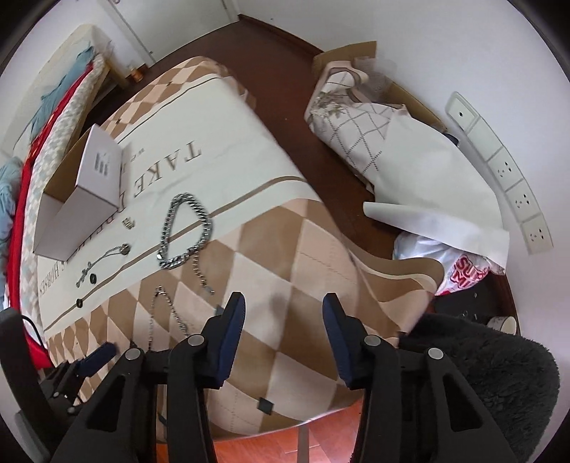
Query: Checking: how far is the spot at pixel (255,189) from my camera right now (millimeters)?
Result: around 182 millimeters
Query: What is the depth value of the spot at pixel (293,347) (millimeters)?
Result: around 147 millimeters
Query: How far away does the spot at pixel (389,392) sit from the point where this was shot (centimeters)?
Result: around 4.9 centimeters
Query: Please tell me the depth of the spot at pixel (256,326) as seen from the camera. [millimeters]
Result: around 155 millimeters
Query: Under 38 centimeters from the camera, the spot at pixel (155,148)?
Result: yes
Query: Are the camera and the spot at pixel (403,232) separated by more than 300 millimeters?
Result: yes
